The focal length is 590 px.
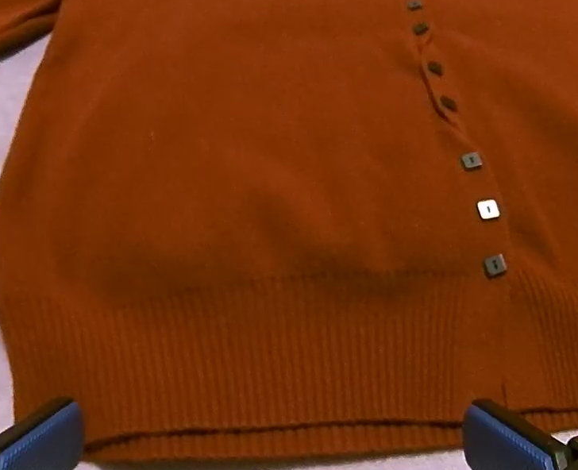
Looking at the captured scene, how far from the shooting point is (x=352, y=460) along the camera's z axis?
9.02 inches

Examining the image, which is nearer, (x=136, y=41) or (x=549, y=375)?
(x=549, y=375)

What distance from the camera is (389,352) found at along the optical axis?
0.243 meters

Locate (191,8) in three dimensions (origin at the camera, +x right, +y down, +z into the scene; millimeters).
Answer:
(-62, -147, 364)

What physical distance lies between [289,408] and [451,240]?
10.5cm

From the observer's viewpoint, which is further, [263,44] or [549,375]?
[263,44]

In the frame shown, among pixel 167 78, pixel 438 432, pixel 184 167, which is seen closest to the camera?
pixel 438 432

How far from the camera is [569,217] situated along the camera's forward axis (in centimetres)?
27.4

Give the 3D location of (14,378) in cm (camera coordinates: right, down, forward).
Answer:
(-11.7, 6.0, 23.0)

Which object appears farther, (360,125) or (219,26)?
(219,26)

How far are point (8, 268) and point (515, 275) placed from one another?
23.1 centimetres

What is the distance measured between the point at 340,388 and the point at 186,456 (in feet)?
0.222

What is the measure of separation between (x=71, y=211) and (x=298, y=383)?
0.448 ft

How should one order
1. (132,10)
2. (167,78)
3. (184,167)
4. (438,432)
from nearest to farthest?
(438,432) → (184,167) → (167,78) → (132,10)

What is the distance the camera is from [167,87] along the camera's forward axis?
0.317 m

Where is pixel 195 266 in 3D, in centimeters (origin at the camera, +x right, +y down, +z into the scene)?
(-4.1, 1.4, 26.0)

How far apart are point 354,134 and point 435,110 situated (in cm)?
4.9

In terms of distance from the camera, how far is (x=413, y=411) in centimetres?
23.2

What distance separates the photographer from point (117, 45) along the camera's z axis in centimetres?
34.3

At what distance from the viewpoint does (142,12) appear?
36.3 centimetres

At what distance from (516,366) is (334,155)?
13.1 centimetres

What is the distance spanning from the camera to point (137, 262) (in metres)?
0.262

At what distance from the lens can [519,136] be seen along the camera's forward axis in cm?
29.8
